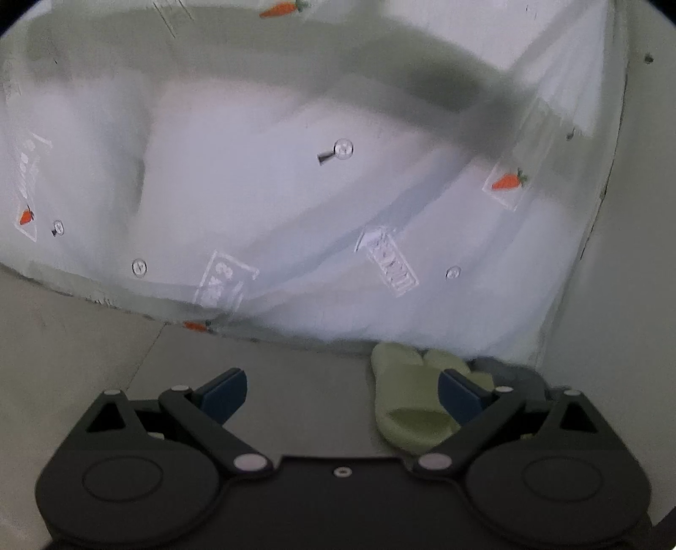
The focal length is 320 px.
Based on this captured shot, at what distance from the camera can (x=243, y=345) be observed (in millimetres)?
503

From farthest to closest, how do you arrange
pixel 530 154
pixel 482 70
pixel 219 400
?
1. pixel 530 154
2. pixel 482 70
3. pixel 219 400

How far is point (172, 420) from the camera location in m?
0.078

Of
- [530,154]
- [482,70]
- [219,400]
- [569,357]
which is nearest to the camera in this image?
[219,400]

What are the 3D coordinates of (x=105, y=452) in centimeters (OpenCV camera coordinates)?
(-5.6, 3.7, 5.2)

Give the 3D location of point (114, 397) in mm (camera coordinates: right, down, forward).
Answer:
(-75, 33, 79)

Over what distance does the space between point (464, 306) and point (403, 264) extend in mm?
162

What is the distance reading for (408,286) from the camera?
0.545 metres

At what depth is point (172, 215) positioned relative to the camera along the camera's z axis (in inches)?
16.91

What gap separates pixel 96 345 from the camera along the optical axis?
0.364 metres

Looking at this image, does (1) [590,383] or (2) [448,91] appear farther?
(1) [590,383]

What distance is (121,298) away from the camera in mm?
464

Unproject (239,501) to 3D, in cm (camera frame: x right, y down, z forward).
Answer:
(-2.0, 3.9, 4.8)

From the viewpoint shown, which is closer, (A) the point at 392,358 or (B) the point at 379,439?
(B) the point at 379,439

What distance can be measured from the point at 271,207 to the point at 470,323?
17.29 inches

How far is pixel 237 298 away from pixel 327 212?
0.673ft

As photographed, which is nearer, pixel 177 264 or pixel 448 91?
pixel 448 91

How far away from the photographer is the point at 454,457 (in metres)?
0.061

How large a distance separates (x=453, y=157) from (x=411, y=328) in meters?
0.319

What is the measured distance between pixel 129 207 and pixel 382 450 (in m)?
0.530

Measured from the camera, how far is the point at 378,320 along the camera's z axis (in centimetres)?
56.9

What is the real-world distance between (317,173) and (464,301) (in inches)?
14.06

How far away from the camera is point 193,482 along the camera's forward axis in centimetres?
5.0
